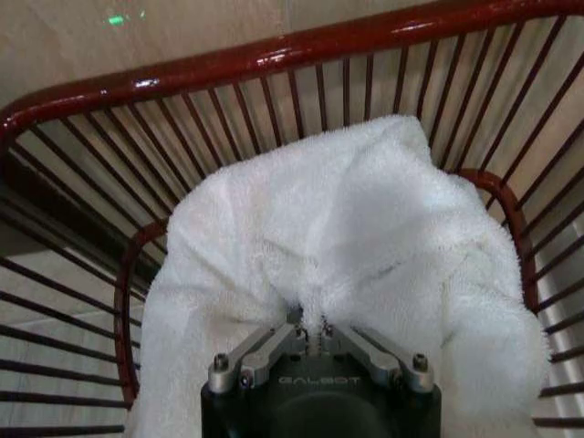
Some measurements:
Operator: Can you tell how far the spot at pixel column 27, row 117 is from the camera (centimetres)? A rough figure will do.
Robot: The depth is 20 centimetres.
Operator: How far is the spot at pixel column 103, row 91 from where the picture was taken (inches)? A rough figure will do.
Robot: Looks like 8 inches.
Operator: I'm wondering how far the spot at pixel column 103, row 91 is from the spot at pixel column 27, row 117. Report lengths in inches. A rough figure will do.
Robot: Straight line: 2 inches.
